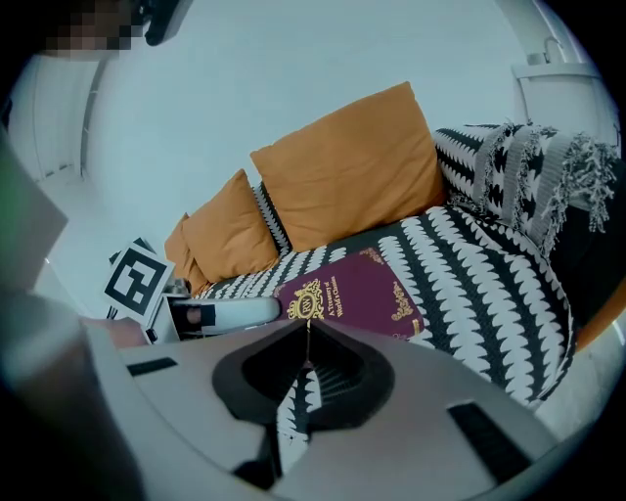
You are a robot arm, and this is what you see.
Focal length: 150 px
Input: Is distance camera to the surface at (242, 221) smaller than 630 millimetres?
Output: Yes.
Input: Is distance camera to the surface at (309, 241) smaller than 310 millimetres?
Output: No.
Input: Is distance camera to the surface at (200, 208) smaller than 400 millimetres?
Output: No.
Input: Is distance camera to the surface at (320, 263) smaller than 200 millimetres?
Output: No.
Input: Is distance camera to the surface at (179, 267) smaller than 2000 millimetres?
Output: Yes.
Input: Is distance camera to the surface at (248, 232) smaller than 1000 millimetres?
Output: Yes.
